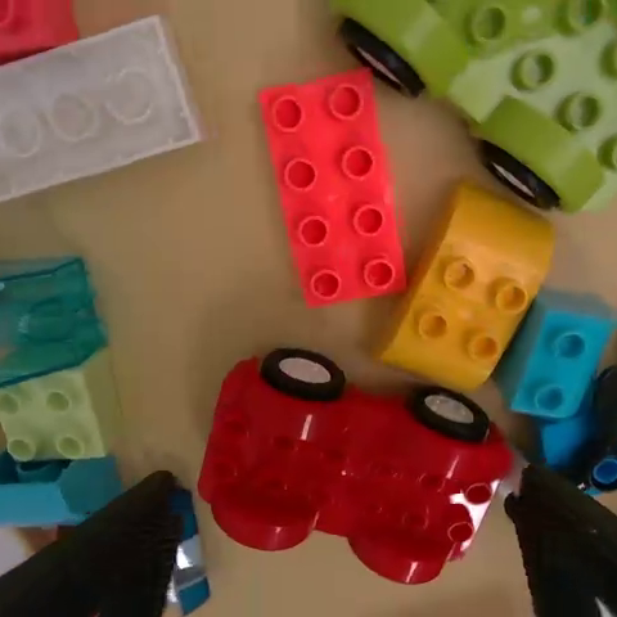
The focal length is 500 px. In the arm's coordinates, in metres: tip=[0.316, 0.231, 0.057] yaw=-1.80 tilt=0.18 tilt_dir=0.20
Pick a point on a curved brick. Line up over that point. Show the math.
Curved brick: at (465, 284)
Spot straight below the gripper: (367, 348)
Error right in the picture: about 0.029 m
Error up in the picture: about 0.027 m
Picture right, in the arm's axes = (cos(yaw), sin(yaw)) = (cos(-1.80), sin(-1.80)) = (-0.227, -0.974)
Picture up, in the arm's axes = (-sin(yaw), cos(yaw)) = (0.974, -0.227)
Move = error right * picture right + error up * picture up = 0.029 * (-0.227, -0.974) + 0.027 * (0.974, -0.227) = (0.020, -0.034) m
New position = tip + move = (0.316, 0.231) + (0.020, -0.034) = (0.336, 0.197) m
Length of the move = sqrt(0.020^2 + (-0.034)^2) = 0.039 m
Lined up before moving (within 0.02 m)? 0.039 >= 0.02, so no
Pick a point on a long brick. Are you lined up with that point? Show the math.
Long brick: at (334, 193)
Spot straight below the gripper: (367, 348)
Error right in the picture: about -0.009 m
Error up in the picture: about 0.051 m
Picture right, in the arm's axes = (cos(yaw), sin(yaw)) = (cos(-1.80), sin(-1.80)) = (-0.227, -0.974)
Picture up, in the arm's axes = (-sin(yaw), cos(yaw)) = (0.974, -0.227)
Move = error right * picture right + error up * picture up = -0.009 * (-0.227, -0.974) + 0.051 * (0.974, -0.227) = (0.052, -0.003) m
New position = tip + move = (0.316, 0.231) + (0.052, -0.003) = (0.368, 0.228) m
Length of the move = sqrt(0.052^2 + (-0.003)^2) = 0.052 m
Lined up (within 0.02 m)? 0.052 >= 0.02, so no
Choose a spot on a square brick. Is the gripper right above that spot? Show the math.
Square brick: at (55, 405)
Spot straight below the gripper: (367, 348)
Error right in the picture: about -0.099 m
Error up in the picture: about -0.014 m
Picture right, in the arm's axes = (cos(yaw), sin(yaw)) = (cos(-1.80), sin(-1.80)) = (-0.227, -0.974)
Picture up, in the arm's axes = (-sin(yaw), cos(yaw)) = (0.974, -0.227)
Move = error right * picture right + error up * picture up = -0.099 * (-0.227, -0.974) + (-0.014) * (0.974, -0.227) = (0.009, 0.100) m
New position = tip + move = (0.316, 0.231) + (0.009, 0.100) = (0.325, 0.331) m
Length of the move = sqrt(0.009^2 + 0.100^2) = 0.100 m
Lined up (within 0.02 m)? 0.100 >= 0.02, so no
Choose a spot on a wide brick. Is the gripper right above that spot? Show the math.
Wide brick: at (73, 108)
Spot straight below the gripper: (367, 348)
Error right in the picture: about -0.080 m
Error up in the picture: about 0.076 m
Picture right, in the arm's axes = (cos(yaw), sin(yaw)) = (cos(-1.80), sin(-1.80)) = (-0.227, -0.974)
Picture up, in the arm's axes = (-sin(yaw), cos(yaw)) = (0.974, -0.227)
Move = error right * picture right + error up * picture up = -0.080 * (-0.227, -0.974) + 0.076 * (0.974, -0.227) = (0.092, 0.061) m
New position = tip + move = (0.316, 0.231) + (0.092, 0.061) = (0.408, 0.292) m
Length of the move = sqrt(0.092^2 + 0.061^2) = 0.110 m
Lined up (within 0.02 m)? 0.110 >= 0.02, so no
